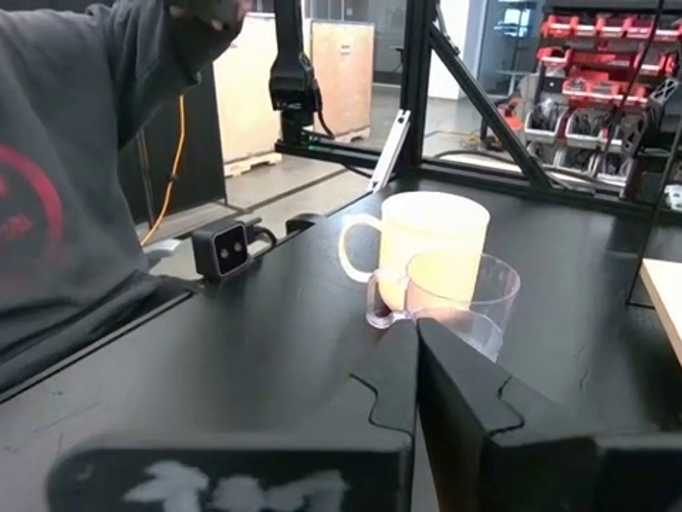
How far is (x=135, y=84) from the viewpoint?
20.90 inches

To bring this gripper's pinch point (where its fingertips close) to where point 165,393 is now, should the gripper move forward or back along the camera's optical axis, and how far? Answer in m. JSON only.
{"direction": "forward", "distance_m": 0.203}

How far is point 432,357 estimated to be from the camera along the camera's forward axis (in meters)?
0.082

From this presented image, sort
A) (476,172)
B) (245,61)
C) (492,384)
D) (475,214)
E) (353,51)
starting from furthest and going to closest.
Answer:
(353,51)
(245,61)
(476,172)
(475,214)
(492,384)

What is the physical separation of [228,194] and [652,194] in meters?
2.725

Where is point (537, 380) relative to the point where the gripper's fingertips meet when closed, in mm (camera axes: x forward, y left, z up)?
(216, -126, -71)

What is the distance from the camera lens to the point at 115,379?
323 mm

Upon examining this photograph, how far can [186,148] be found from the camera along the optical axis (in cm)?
258.5

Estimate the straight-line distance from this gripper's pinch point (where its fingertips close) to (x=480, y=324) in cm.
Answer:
17.4

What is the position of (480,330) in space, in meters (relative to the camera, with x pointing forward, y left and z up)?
(0.269, -0.084, -0.044)

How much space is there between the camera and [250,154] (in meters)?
3.295

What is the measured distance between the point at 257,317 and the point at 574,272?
326 millimetres

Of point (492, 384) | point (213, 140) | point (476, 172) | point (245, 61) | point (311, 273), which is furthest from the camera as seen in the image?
point (245, 61)

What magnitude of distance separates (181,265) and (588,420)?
0.908 metres

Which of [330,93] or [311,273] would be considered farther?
[330,93]

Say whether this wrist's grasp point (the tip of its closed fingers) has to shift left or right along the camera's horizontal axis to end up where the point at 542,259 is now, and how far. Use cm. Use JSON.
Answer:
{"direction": "right", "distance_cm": 20.5}

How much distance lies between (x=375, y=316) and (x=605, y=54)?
219.4 cm

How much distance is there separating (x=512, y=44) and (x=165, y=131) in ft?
10.434

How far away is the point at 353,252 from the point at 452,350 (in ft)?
1.387

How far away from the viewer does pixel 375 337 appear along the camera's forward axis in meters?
0.369

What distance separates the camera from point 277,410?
29.8 cm

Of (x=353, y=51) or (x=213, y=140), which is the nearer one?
(x=213, y=140)

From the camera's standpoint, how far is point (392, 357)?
81mm

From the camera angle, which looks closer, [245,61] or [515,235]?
[515,235]

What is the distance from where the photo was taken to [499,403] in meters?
0.064

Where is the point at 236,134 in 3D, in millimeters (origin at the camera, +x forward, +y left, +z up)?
(3148, 697, 818)

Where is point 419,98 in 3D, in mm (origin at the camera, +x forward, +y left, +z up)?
(723, -126, 249)
